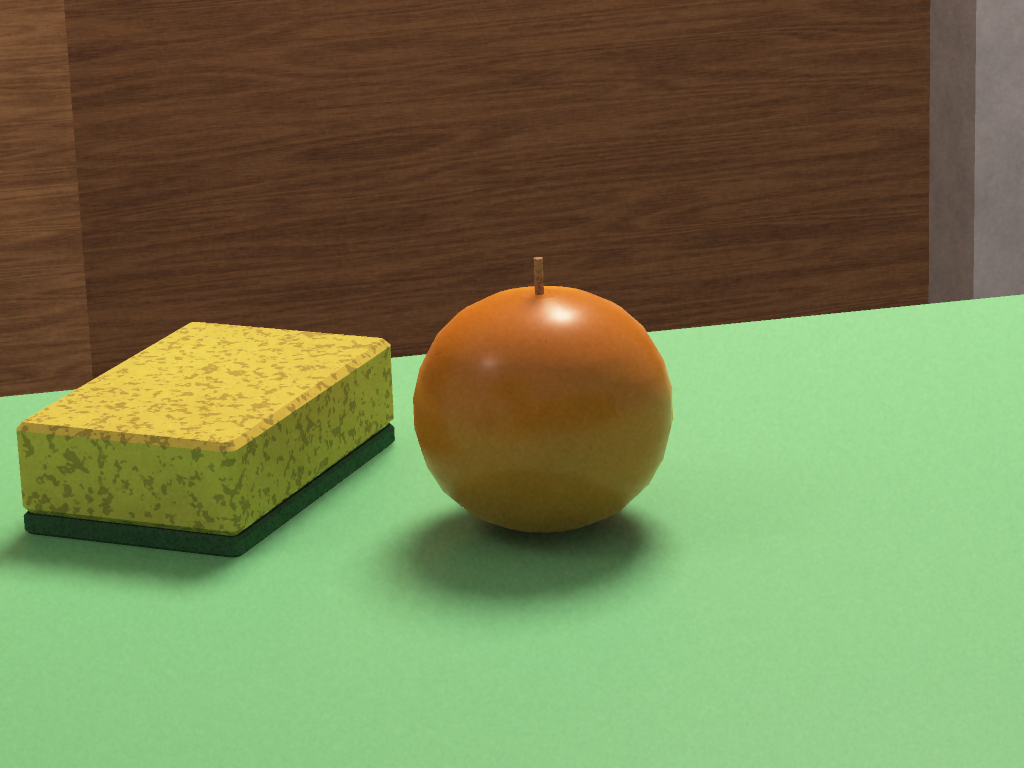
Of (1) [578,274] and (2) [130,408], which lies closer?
(2) [130,408]

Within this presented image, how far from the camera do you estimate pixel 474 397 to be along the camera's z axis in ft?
2.83

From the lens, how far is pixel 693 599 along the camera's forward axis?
2.759 feet

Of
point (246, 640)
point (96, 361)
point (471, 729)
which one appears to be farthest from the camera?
point (96, 361)

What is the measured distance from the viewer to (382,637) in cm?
82.3

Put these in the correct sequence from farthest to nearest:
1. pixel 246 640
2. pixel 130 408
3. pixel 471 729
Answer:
pixel 130 408
pixel 246 640
pixel 471 729

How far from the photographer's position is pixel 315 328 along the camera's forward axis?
317.0 centimetres

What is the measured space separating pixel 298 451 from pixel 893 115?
244.4 cm

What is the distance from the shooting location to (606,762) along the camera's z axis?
29.31 inches

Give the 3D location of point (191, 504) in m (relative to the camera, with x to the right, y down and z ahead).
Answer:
(-0.088, 0.033, 0.881)

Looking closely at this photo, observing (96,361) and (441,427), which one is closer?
(441,427)

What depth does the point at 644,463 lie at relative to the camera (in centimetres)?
87.4

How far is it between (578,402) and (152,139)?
7.389 ft

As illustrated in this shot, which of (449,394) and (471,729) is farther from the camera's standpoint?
(449,394)

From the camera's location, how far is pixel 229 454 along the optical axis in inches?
34.36

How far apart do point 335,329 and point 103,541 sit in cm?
228.3

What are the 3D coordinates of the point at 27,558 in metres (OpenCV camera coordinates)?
(-0.134, 0.048, 0.888)

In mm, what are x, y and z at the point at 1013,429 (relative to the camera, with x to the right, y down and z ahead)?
(151, 14, 965)

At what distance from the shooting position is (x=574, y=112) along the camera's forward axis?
3.19 m

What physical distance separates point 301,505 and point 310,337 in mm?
72

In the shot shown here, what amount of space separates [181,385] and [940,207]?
8.016 feet

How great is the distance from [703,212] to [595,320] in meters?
2.40

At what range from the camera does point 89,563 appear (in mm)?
882
